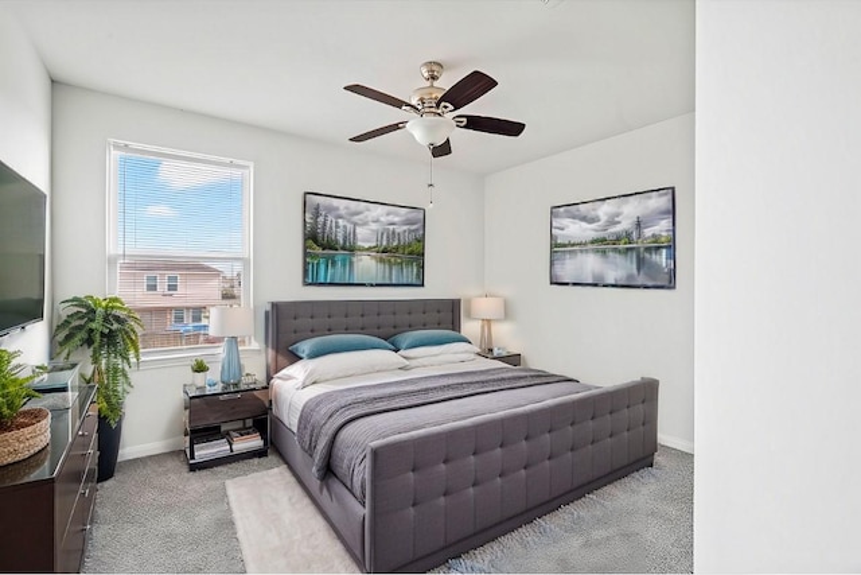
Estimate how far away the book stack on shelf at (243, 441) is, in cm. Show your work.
Edges: (228, 442), (262, 437)
Physical size ≈ 26.1 cm
Apparent size = √((262 − 228)² + (442 − 437)²) = 34 px
Focal length ≈ 430 px
Distance from the camera = focal length × physical size / apparent size = 430 × 26.1 / 34 = 330.1 cm
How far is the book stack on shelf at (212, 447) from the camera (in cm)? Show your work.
Edges: (193, 454), (229, 445)
Physical size ≈ 27.0 cm
Apparent size = √((229 − 193)² + (454 − 445)²) = 37 px
Distance from the camera = focal length × physical size / apparent size = 430 × 27.0 / 37 = 313.8 cm
